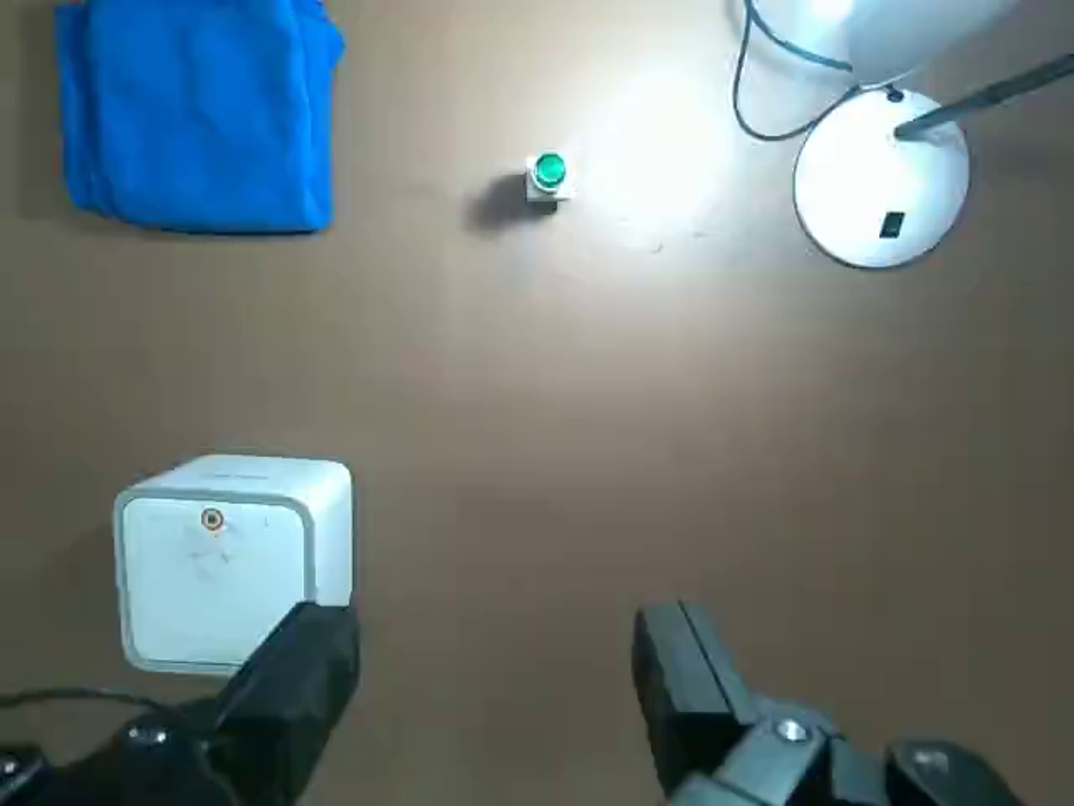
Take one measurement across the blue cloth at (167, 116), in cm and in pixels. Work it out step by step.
True size ≈ 20.9 cm
Edges: (62, 116), (329, 116)
Size in pixels = 329 - 62 = 267 px
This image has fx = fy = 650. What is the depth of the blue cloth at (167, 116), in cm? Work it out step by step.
Depth = focal length × true size / size in pixels = 650 × 20.9 / 267 = 50.9 cm
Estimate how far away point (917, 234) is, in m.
0.53
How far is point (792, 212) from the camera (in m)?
0.54
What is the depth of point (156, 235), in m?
0.55
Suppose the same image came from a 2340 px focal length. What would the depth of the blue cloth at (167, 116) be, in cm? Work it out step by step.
Depth = focal length × true size / size in pixels = 2340 × 20.9 / 267 = 183.2 cm
